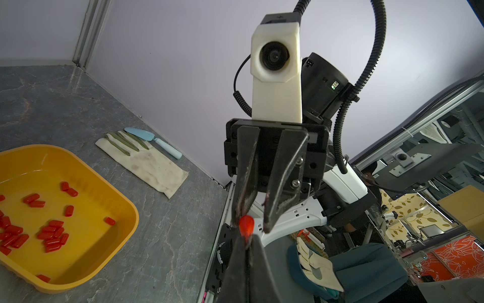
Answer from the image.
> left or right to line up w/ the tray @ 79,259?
left
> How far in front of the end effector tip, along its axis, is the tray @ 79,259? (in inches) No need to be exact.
5
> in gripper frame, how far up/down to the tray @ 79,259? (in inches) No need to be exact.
9 down
